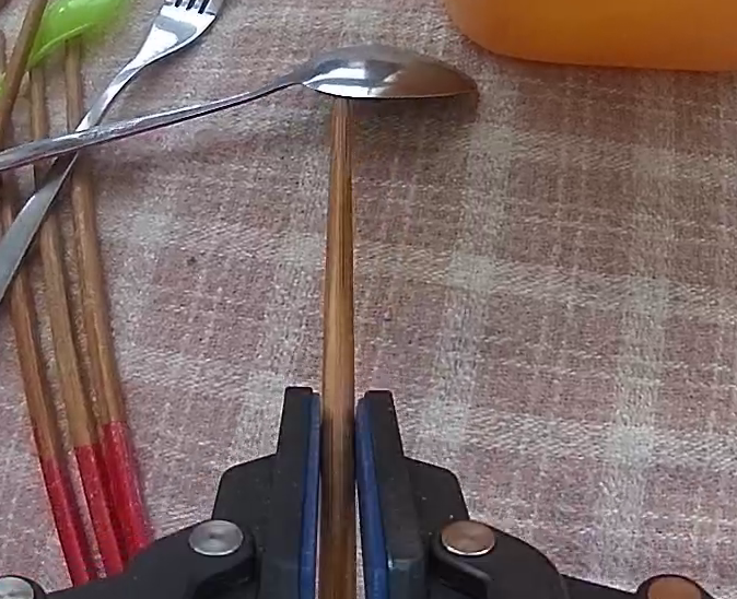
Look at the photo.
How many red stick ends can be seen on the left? There are three red stick ends on the left.
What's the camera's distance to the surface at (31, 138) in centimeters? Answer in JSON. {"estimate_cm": 19.6}
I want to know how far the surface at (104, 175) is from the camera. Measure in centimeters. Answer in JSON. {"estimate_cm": 18.8}
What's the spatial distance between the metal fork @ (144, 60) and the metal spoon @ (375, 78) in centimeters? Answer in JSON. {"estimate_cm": 7.6}
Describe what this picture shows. A gripper holds a wooden stick with its tip at a metal spoon on a checked pink and white cloth, with a fork and red-ended wooden sticks to the left and part of an orange container at the top right.
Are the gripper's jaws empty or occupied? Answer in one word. Occupied
